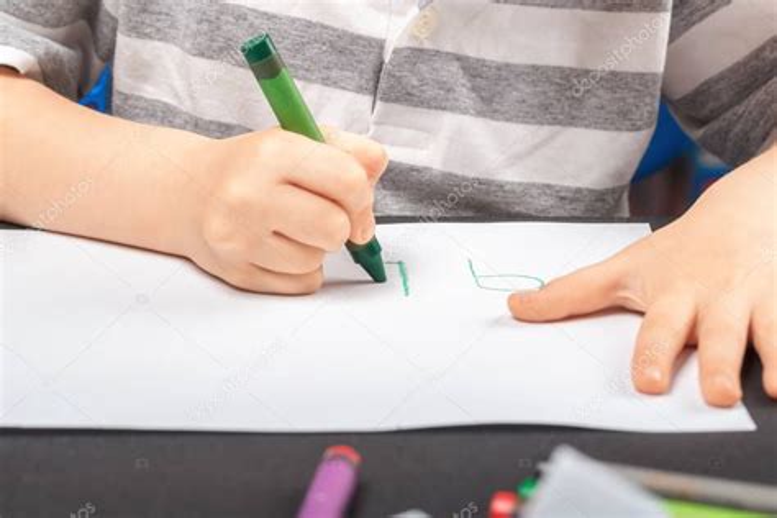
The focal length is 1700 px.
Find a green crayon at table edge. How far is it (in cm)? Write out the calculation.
Location: (300, 125)
Opposite edges: (254, 40), (382, 279)
Span in pixels = sqrt((382 - 254)^2 + (279 - 40)^2) = 271 px
True span ≈ 10.5 cm
Distance = focal length * true span / span in pixels = 1700 * 10.5 / 271 = 65.9 cm
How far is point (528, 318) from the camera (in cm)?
67.2
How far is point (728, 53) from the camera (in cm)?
82.4
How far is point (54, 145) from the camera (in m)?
0.749
